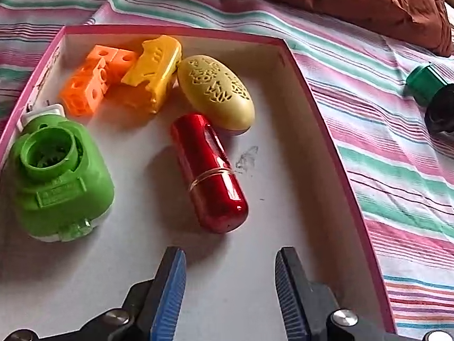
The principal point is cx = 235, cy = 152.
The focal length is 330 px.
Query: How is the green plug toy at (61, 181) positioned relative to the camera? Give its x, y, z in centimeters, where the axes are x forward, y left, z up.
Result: [12.9, 7.3, -0.6]
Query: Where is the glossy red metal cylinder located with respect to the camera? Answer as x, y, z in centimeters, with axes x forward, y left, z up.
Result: [15.5, 0.4, -1.8]
